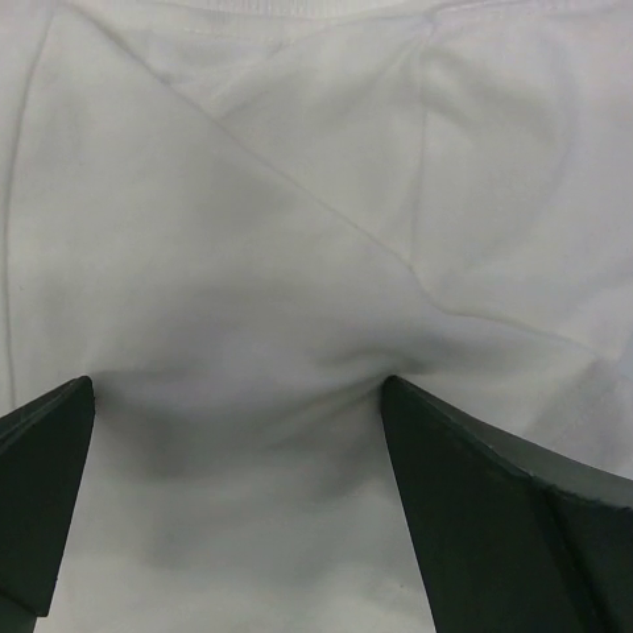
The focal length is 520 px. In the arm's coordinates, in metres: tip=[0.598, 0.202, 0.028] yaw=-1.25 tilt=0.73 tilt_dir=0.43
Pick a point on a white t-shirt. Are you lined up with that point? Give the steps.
White t-shirt: at (238, 211)
Where the gripper would land if it went straight down: (238, 381)
Error right in the picture ≈ 0.000 m
Error up in the picture ≈ 0.050 m
Picture right, in the arm's axes = (cos(yaw), sin(yaw)) = (cos(-1.25), sin(-1.25)) = (0.315, -0.949)
Picture up, in the arm's axes = (-sin(yaw), cos(yaw)) = (0.949, 0.315)
Move = error right × picture right + error up × picture up = 0.000 × (0.315, -0.949) + 0.050 × (0.949, 0.315) = (0.047, 0.016) m
New position = tip + move = (0.598, 0.202) + (0.047, 0.016) = (0.645, 0.218) m
Distance to move = √(0.047² + 0.016²) = 0.050 m
Lined up (within 0.02 m)? 0.050 ≥ 0.02, so no
